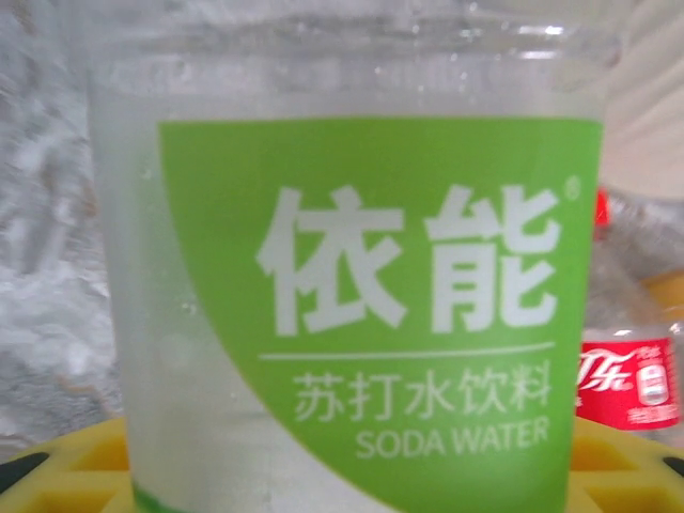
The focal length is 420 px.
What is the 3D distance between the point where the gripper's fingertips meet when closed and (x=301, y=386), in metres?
0.050

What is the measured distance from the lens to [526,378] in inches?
1.99

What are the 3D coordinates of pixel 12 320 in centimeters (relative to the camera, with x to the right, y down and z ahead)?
(-16.6, 3.1, 20.5)

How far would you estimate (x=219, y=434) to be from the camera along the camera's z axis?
0.161 ft

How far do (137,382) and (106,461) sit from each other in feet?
0.070

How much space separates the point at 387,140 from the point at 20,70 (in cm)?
26.2

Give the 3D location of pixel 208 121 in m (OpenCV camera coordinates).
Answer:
(-0.015, -0.015, 0.046)

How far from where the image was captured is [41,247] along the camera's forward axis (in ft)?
0.688

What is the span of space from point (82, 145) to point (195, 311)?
0.706 feet

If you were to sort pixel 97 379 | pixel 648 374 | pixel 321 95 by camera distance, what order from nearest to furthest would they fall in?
pixel 321 95 → pixel 648 374 → pixel 97 379

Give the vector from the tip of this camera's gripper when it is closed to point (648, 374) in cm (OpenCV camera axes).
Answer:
(10.7, 0.7, 5.6)

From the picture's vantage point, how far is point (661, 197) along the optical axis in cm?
21.9

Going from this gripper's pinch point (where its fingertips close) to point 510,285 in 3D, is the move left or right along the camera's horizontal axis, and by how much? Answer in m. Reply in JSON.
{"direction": "right", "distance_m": 0.018}

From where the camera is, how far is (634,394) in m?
0.147

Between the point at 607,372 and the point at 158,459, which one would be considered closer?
the point at 158,459

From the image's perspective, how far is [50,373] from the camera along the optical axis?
0.667 feet

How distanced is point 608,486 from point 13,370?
248 mm

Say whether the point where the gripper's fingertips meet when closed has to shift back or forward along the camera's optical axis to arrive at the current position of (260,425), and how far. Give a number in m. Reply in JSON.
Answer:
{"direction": "back", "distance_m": 0.044}

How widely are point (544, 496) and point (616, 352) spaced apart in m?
0.122

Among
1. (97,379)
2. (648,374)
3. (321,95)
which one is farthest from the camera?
(97,379)

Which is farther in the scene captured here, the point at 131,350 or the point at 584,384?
the point at 584,384

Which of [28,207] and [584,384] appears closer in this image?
[584,384]

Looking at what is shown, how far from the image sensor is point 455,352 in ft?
0.158

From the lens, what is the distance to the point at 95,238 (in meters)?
0.211

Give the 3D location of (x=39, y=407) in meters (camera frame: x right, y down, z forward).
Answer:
(-0.150, 0.073, 0.201)

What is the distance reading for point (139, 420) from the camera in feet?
0.177

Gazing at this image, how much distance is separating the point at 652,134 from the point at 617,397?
133 millimetres
